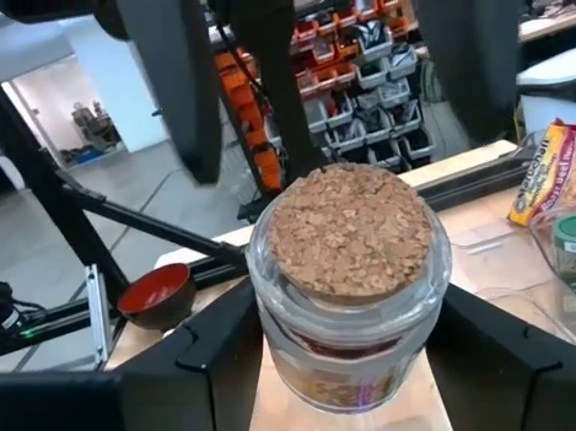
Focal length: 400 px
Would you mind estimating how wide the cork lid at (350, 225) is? 3.0 centimeters.
